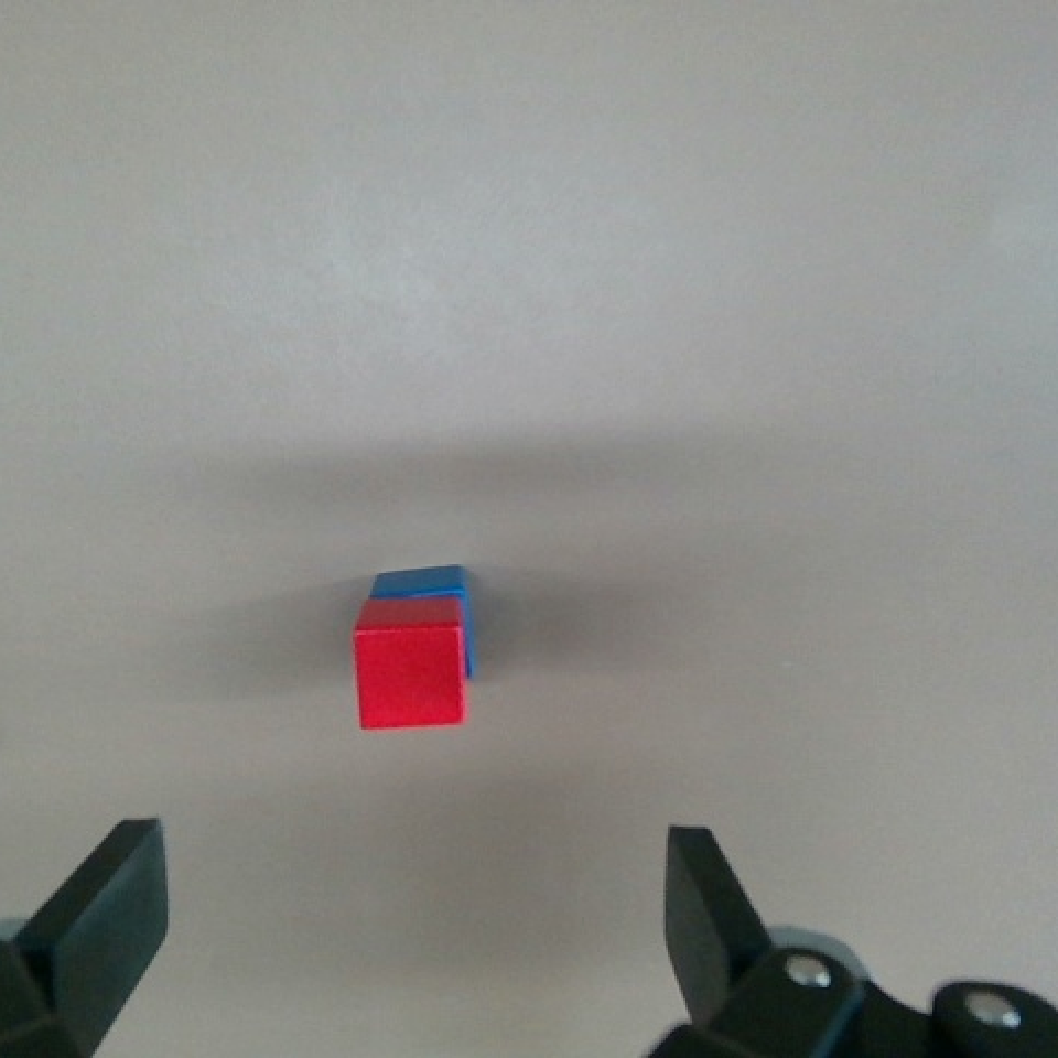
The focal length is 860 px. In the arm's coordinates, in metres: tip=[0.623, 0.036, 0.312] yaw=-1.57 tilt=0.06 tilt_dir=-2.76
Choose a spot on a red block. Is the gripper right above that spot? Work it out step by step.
Red block: at (408, 640)
Where the gripper would land: (441, 544)
Error right in the picture: about -0.014 m
Error up in the picture: about -0.025 m
Picture right, in the arm's axes = (cos(yaw), sin(yaw)) = (cos(-1.57), sin(-1.57)) = (0.001, -1.000)
Picture up, in the arm's axes = (-sin(yaw), cos(yaw)) = (1.000, 0.001)
Move = error right * picture right + error up * picture up = -0.014 * (0.001, -1.000) + (-0.025) * (1.000, 0.001) = (-0.025, 0.014) m
Target = tip + move = (0.623, 0.036) + (-0.025, 0.014) = (0.598, 0.050) m
Distance to move = sqrt((-0.025)^2 + 0.014^2) = 0.029 m
Lined up (within 0.02 m)? 0.029 >= 0.02, so no
